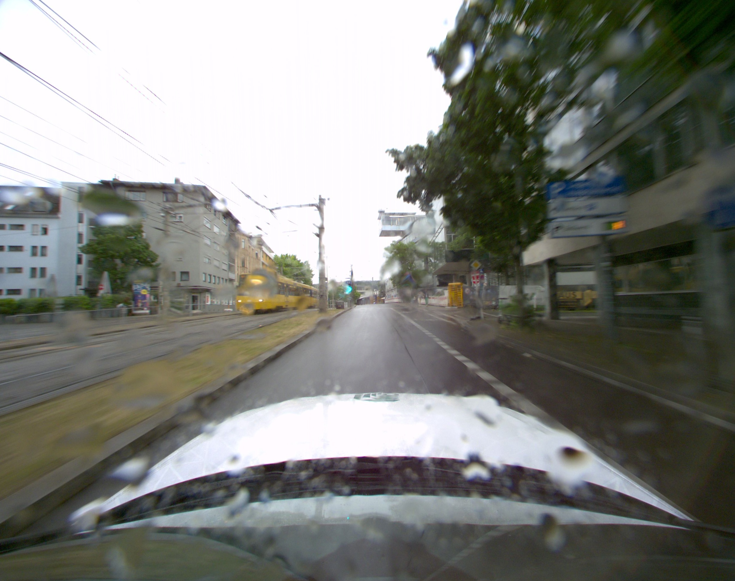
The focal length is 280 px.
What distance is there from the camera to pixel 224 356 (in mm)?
6117

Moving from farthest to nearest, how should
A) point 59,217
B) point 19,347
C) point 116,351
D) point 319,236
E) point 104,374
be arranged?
point 59,217 → point 319,236 → point 19,347 → point 116,351 → point 104,374

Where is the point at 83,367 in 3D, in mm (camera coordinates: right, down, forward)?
(-6137, 1649, 5831)

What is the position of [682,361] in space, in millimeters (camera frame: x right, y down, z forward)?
(5654, 1309, 5019)

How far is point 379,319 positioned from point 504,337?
880 cm

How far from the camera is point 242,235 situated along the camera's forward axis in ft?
188

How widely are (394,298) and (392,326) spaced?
4329 centimetres

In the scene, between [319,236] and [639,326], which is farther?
[319,236]

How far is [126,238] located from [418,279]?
135 ft

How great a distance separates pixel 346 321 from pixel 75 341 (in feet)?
34.3

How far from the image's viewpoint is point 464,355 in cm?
669

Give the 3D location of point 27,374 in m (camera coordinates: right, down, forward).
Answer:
(-6.77, 1.66, 5.40)

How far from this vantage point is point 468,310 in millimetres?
22949

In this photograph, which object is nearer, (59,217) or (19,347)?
(19,347)

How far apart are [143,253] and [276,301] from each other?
19.8 m

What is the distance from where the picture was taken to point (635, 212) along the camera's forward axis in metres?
8.50

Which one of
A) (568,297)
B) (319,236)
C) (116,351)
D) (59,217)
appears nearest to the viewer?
(116,351)

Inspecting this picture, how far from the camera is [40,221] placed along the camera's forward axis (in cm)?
3486

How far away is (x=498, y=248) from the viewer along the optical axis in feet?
39.8

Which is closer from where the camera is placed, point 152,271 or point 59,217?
point 152,271

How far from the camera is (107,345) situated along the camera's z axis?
8452mm

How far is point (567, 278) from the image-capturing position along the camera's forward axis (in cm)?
2114

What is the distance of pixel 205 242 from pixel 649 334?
152 ft
